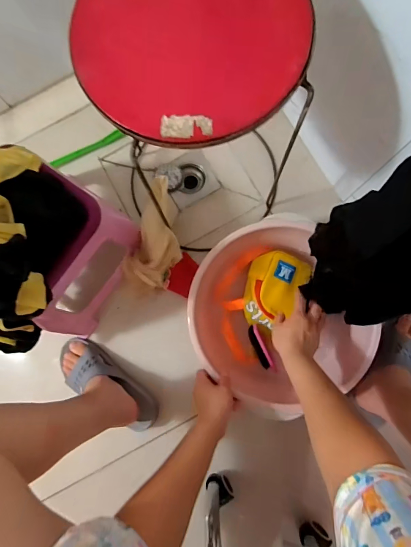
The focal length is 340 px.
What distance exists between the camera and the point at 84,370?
72.1 centimetres

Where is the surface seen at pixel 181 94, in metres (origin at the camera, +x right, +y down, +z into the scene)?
(-0.030, -0.212, 0.394)

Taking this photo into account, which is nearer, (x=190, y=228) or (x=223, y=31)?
(x=223, y=31)

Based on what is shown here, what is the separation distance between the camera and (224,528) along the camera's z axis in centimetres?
73.7

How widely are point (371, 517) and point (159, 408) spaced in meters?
0.50

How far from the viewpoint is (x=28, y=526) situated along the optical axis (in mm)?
362

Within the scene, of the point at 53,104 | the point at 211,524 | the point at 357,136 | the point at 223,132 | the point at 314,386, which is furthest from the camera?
the point at 53,104

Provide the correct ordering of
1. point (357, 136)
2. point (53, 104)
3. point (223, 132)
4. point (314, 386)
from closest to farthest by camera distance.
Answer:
point (223, 132) < point (314, 386) < point (357, 136) < point (53, 104)

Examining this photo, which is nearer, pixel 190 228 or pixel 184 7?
pixel 184 7

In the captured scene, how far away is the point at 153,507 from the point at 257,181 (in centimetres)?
68.6

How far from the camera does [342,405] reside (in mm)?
442

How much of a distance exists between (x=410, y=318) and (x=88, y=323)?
0.73 metres

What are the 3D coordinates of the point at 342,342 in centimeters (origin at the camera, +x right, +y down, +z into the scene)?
(28.7, 14.4, 72.4)

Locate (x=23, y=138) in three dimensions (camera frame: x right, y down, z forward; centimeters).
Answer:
(-47.0, -34.9, 84.7)

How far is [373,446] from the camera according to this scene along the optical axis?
0.39m

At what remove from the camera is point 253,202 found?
86.7 cm

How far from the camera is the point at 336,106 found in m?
0.67

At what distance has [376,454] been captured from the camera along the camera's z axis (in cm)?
38.2

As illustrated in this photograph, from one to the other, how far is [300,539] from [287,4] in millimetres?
924

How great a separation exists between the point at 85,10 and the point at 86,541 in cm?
57.0

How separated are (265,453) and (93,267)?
23.70 inches

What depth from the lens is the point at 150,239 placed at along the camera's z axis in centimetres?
69.7

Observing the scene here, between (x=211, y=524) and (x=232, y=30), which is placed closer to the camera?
(x=232, y=30)
